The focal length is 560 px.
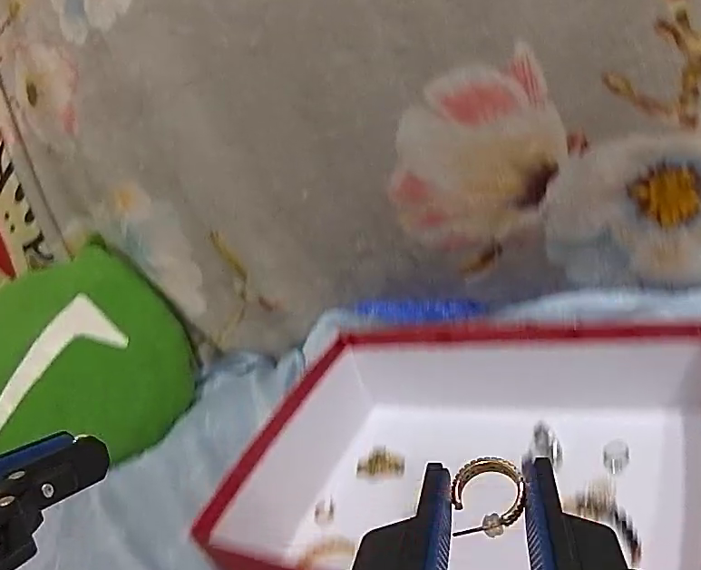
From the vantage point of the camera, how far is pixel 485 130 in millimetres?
466

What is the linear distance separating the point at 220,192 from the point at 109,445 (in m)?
0.328

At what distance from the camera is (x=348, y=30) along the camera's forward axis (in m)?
0.455

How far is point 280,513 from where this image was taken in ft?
1.390

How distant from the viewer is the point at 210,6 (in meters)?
0.486

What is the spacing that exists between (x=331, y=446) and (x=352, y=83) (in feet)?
1.058

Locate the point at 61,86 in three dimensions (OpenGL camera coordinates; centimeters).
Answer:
(-36.9, 24.5, -60.0)

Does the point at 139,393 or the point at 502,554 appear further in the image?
the point at 139,393

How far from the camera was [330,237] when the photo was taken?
603 millimetres

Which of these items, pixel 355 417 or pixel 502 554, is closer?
pixel 502 554

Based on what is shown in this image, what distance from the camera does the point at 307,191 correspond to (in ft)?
1.886

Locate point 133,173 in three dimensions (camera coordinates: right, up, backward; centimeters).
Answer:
(-26.3, 13.3, -63.0)

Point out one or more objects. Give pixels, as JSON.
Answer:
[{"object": "gold hoop earring", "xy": [487, 480]}]

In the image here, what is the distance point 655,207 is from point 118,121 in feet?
1.877

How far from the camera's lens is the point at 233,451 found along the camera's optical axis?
560 millimetres

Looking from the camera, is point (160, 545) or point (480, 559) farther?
point (160, 545)

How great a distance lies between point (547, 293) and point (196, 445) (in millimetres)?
413

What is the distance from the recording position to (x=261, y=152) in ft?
1.852
